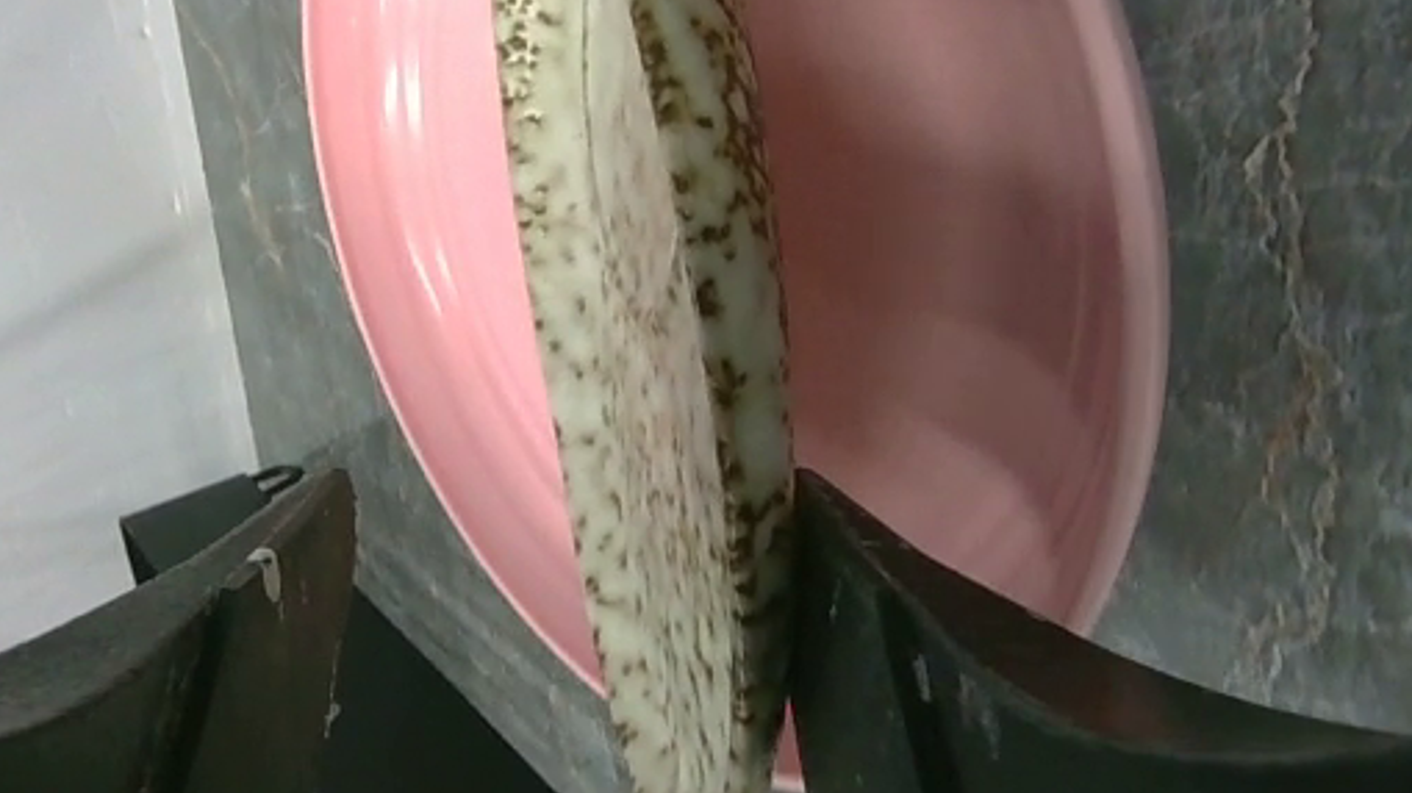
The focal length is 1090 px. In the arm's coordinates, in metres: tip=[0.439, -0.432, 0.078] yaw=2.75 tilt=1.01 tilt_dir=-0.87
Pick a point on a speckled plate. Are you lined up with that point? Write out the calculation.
Speckled plate: at (658, 106)
Where the gripper would land if it went straight down: (844, 373)
Gap right in the image ~ 0.016 m, after correcting for the viewing angle (in raw pixels, the point is left of the landing spot)
Gap up in the image ~ 0.056 m
Image right, in the arm's axes = (cos(yaw), sin(yaw)) = (cos(2.75), sin(2.75)) = (-0.924, 0.382)
Image up, in the arm's axes = (-sin(yaw), cos(yaw)) = (-0.382, -0.924)
Move = gap right * image right + gap up * image up = 0.016 * (-0.924, 0.382) + 0.056 * (-0.382, -0.924) = (-0.036, -0.046) m
New position = tip + move = (0.439, -0.432) + (-0.036, -0.046) = (0.403, -0.478) m
Distance to move = sqrt((-0.036)**2 + (-0.046)**2) = 0.058 m
Lined up (within 0.02 m)? 0.058 >= 0.02, so no
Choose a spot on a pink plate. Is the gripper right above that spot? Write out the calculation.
Pink plate: at (966, 181)
Where the gripper would land if it went straight down: (844, 373)
Gap right in the image ~ 0.016 m
Gap up in the image ~ 0.037 m
Image right, in the arm's axes = (cos(yaw), sin(yaw)) = (cos(2.75), sin(2.75)) = (-0.924, 0.382)
Image up, in the arm's axes = (-sin(yaw), cos(yaw)) = (-0.382, -0.924)
Move = gap right * image right + gap up * image up = 0.016 * (-0.924, 0.382) + 0.037 * (-0.382, -0.924) = (-0.029, -0.028) m
New position = tip + move = (0.439, -0.432) + (-0.029, -0.028) = (0.410, -0.460) m
Distance to move = sqrt((-0.029)**2 + (-0.028)**2) = 0.040 m
Lined up (within 0.02 m)? 0.040 >= 0.02, so no
